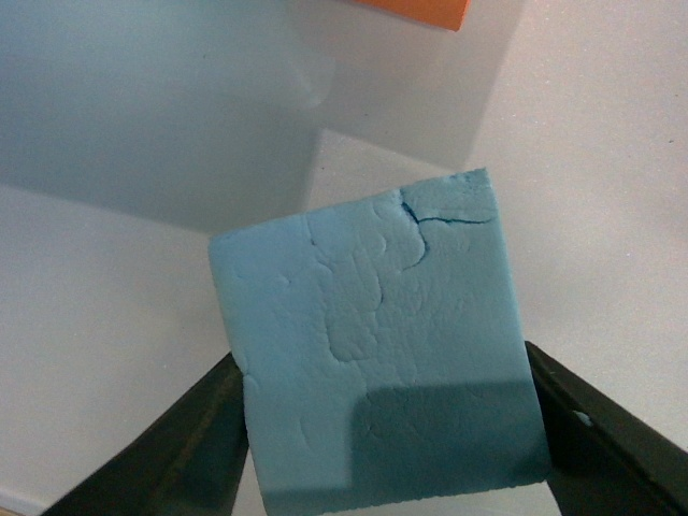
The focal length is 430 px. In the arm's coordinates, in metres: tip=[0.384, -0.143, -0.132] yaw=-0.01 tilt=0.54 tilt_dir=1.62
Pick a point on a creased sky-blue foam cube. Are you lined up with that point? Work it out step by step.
Creased sky-blue foam cube: at (376, 323)
Spot straight below the gripper: (380, 354)
Offset right in the picture ≈ -0.002 m
Offset up in the picture ≈ 0.009 m
Picture right, in the arm's axes = (cos(yaw), sin(yaw)) = (cos(-0.01), sin(-0.01)) = (1.000, -0.010)
Picture up, in the arm's axes = (-sin(yaw), cos(yaw)) = (0.010, 1.000)
Move = offset right × picture right + offset up × picture up = -0.002 × (1.000, -0.010) + 0.009 × (0.010, 1.000) = (-0.002, 0.009) m
New position = tip + move = (0.384, -0.143) + (-0.002, 0.009) = (0.382, -0.134) m
Length of the move = √((-0.002)² + 0.009²) = 0.009 m
Lined up (within 0.02 m)? 0.009 < 0.02, so yes
